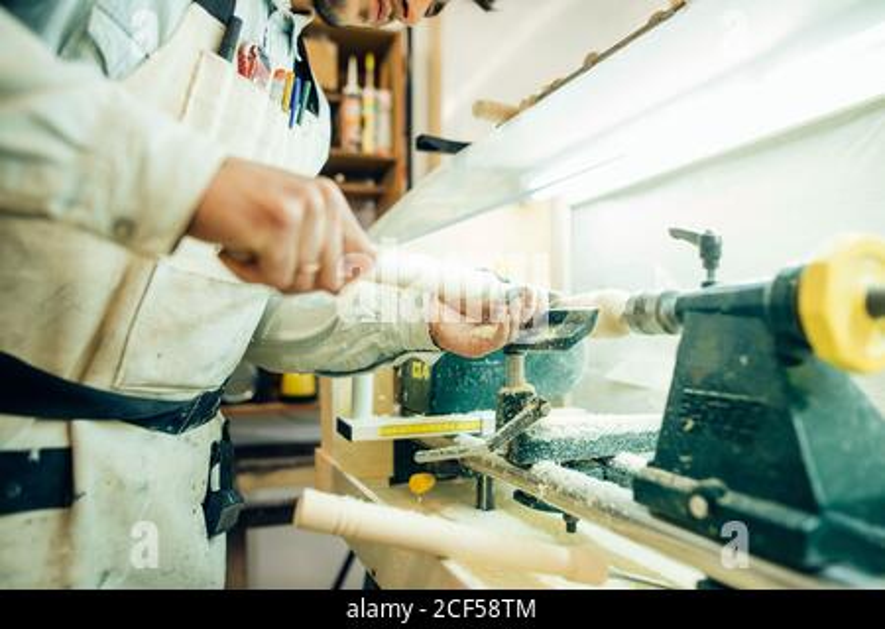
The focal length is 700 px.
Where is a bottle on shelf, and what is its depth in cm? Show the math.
Location: (368, 107)
Edges: (368, 152), (370, 54)
Apparent size = sqrt((370 - 368)^2 + (152 - 54)^2) = 98 px
Real size: about 22.0 cm
Distance from the camera = focal length * real size / apparent size = 700 * 22.0 / 98 = 157.1 cm
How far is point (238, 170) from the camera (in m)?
0.387
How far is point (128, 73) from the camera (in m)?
0.506
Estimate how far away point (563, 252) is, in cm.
102.1
